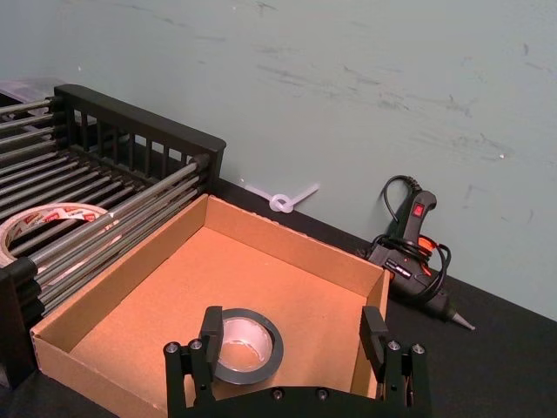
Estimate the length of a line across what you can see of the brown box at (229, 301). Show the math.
Physical size ≈ 25.5 cm
Edges: (42, 320), (387, 286)
Size in pixels = √((387 - 42)² + (320 - 286)²) = 347 px
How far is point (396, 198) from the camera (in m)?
0.383
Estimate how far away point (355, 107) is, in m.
0.359
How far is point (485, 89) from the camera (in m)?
0.307
